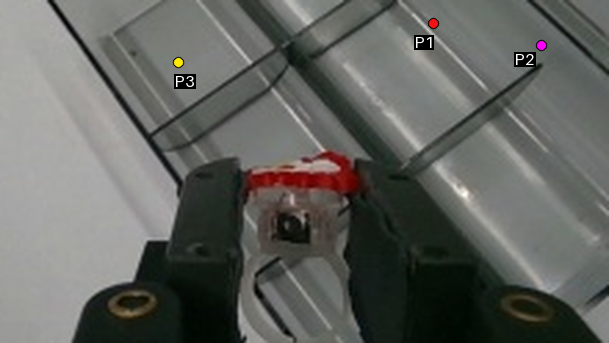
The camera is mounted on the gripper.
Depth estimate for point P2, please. Approx. 22.0 cm.
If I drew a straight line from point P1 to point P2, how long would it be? Approx. 3.9 cm.
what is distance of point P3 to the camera Approx. 23.3 cm.
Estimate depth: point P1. Approx. 23.6 cm.
